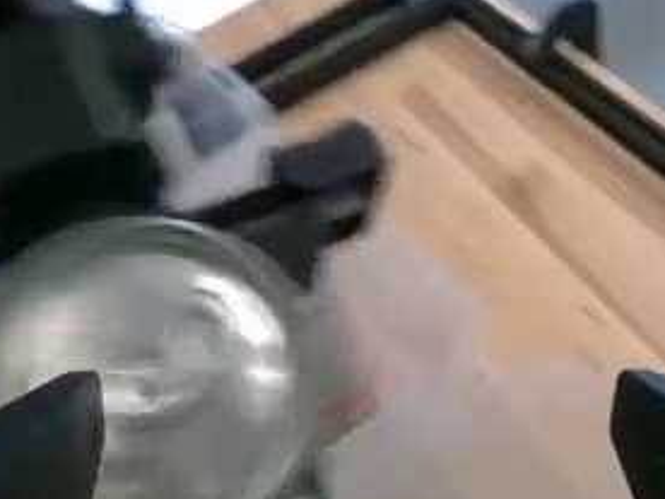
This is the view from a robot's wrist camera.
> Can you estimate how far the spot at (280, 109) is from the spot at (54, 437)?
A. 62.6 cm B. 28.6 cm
A
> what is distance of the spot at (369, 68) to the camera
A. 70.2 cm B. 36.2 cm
A
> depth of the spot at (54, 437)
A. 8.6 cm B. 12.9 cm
A
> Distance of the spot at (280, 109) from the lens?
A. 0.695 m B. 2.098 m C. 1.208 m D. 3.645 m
A
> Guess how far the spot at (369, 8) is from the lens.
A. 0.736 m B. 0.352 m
A
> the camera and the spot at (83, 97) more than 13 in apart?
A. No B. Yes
A
